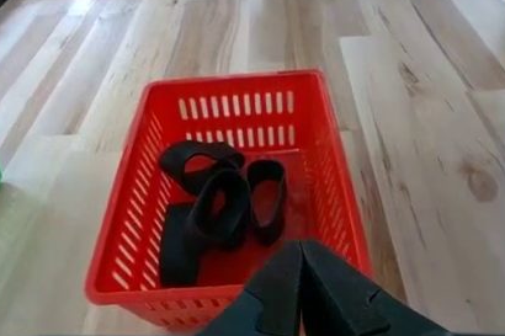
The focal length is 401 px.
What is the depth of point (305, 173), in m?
0.266
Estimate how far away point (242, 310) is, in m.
0.066
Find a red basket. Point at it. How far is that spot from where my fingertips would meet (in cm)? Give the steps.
Where the fingertips would meet: pixel (303, 259), depth ~ 11.0 cm
Red basket: pixel (308, 160), depth ~ 26.7 cm
Ahead = object depth - fingertip depth = 26.7 - 11.0 = 15.7 cm
Right of the fingertips ~ 1.8 cm
Down from the fingertips ~ -3.8 cm
Total distance = sqrt(ahead**2 + right**2 + down**2) = sqrt(15.7**2 + 1.8**2 + (-3.8)**2) = 16.3 cm
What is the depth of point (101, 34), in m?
0.432
